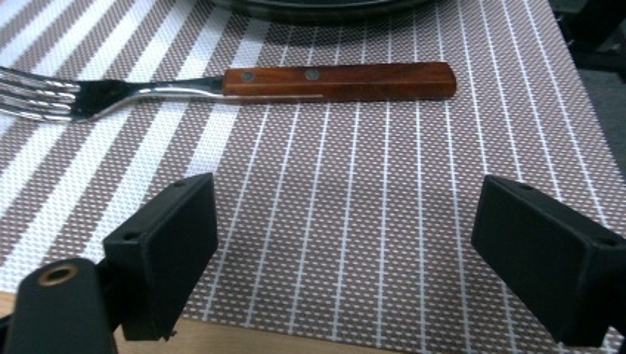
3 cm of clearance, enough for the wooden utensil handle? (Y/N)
Y
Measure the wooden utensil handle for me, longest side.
9.7 cm
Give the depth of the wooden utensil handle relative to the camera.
13.4 cm
